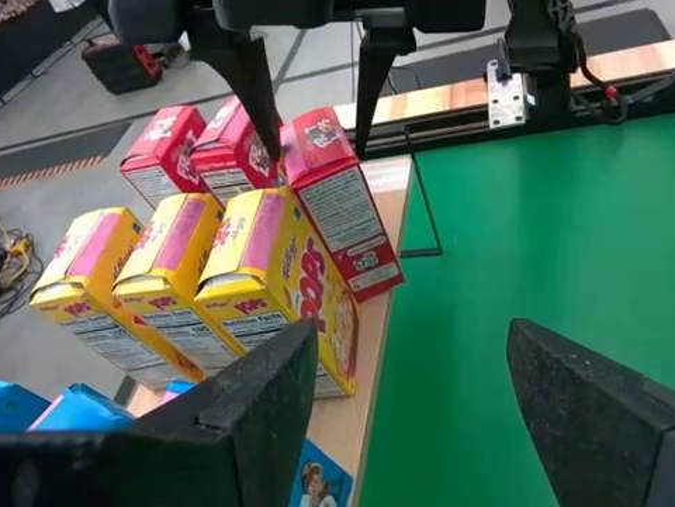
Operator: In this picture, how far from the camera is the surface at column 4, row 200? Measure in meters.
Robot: 3.28 meters
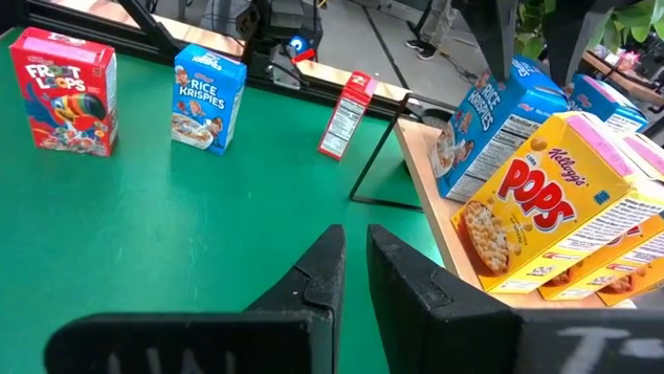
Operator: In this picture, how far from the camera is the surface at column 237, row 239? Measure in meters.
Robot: 0.39 meters
